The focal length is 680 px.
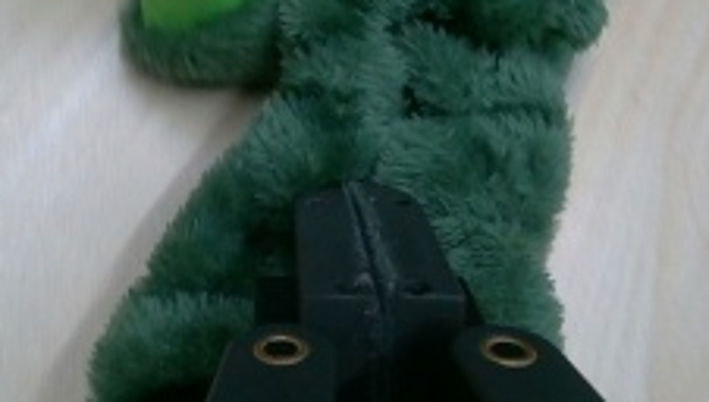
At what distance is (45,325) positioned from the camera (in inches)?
3.93

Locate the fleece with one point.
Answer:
(412,120)

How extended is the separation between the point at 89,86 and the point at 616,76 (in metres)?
0.106

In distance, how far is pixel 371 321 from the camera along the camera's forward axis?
7.6cm

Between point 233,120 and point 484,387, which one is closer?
point 484,387

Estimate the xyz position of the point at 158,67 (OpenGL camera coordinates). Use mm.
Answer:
(-35, 24, -118)

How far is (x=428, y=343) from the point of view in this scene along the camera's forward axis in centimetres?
7.7

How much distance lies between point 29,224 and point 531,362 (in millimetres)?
78

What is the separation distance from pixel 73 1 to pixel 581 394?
0.105m

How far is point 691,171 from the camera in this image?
14.4cm

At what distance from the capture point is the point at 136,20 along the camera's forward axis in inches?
4.67

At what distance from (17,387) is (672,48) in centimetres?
14.5

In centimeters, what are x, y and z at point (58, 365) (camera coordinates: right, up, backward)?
(-4.5, -2.5, -9.8)

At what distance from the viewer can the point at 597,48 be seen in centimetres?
14.8

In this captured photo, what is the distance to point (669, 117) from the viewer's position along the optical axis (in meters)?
0.147

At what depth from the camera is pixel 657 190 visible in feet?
0.458

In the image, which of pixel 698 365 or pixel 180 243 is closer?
pixel 180 243

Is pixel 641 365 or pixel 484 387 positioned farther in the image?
pixel 641 365
